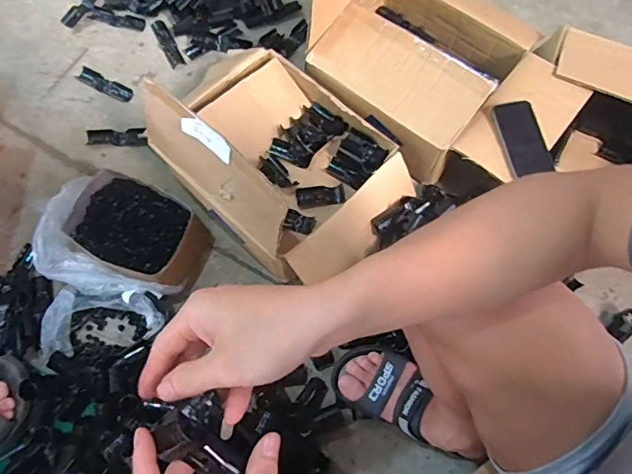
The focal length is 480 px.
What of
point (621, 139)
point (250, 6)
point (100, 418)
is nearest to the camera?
point (100, 418)

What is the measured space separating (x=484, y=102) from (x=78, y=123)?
78.2 cm

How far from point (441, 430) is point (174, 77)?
2.741 ft

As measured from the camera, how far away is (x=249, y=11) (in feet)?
3.448

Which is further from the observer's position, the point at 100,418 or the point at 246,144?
the point at 246,144

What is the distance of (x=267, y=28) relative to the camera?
41.34 inches

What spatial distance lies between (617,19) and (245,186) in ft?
3.147

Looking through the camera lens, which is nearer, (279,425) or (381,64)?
(279,425)

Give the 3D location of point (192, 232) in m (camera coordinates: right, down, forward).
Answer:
(-0.217, -0.007, 0.843)

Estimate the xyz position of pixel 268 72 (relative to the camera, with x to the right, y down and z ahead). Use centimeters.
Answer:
(-8.6, -30.0, 87.6)

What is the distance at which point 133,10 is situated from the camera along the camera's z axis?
3.468 ft

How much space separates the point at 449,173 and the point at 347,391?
1.454 ft

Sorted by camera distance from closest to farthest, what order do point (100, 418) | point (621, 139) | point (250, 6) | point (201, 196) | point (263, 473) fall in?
point (263, 473) < point (100, 418) < point (201, 196) < point (621, 139) < point (250, 6)

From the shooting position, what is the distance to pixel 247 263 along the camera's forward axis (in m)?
0.871

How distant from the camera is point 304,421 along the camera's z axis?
28.86 inches

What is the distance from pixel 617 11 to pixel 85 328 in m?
1.278

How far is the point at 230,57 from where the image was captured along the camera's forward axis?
3.130 feet

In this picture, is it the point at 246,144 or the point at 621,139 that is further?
the point at 621,139

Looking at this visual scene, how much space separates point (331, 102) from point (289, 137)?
3.87 inches

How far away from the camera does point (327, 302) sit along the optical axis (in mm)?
306

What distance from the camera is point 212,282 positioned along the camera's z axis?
34.52 inches

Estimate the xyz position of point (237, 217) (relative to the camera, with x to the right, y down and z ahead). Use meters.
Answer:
(-0.120, -0.031, 0.737)

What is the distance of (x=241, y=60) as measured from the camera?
908 millimetres
